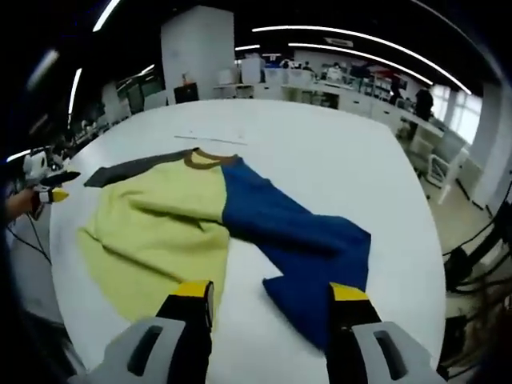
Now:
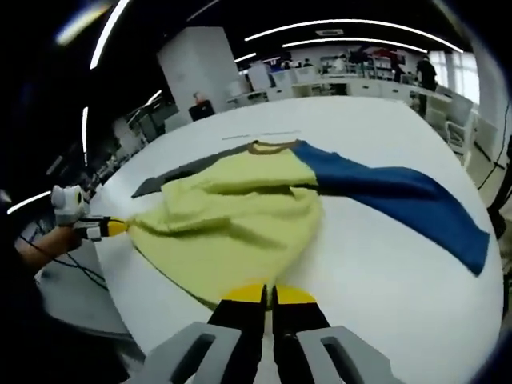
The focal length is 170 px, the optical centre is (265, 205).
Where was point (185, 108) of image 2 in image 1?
[171, 87]
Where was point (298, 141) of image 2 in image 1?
[236, 157]
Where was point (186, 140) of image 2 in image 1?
[150, 127]
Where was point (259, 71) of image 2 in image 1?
[253, 64]
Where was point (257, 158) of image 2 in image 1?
[186, 172]
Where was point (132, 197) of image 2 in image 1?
[84, 185]
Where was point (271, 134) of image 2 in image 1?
[220, 140]
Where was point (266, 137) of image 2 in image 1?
[212, 144]
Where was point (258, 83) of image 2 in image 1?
[248, 76]
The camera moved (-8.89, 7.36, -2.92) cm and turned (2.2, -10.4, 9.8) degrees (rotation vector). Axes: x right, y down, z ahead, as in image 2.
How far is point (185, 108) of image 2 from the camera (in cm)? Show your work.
In image 1: (171, 87)
Lens distortion: too large to triangulate
Depth by eye ≈ 259.6 cm
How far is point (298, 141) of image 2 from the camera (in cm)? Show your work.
In image 1: (236, 157)
Lens distortion: too large to triangulate
Depth by eye ≈ 36.3 cm
